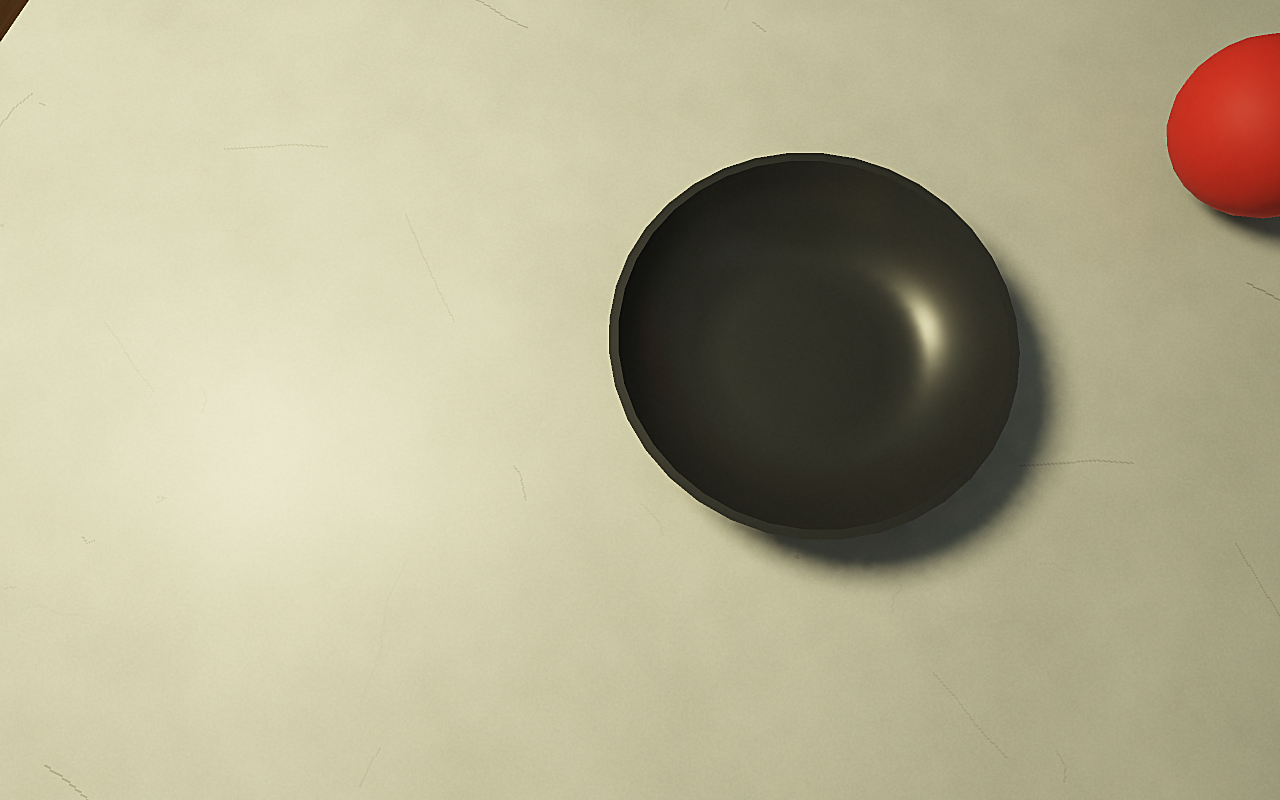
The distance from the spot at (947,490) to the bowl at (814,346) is 2.7 inches.
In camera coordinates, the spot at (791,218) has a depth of 14.5 inches.
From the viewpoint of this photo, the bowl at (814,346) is 14.2 inches away.
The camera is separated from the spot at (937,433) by 13.6 inches.
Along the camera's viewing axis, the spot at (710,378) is 14.1 inches out.
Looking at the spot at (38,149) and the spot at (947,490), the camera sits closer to the spot at (947,490).
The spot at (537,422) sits 14.1 inches from the camera.
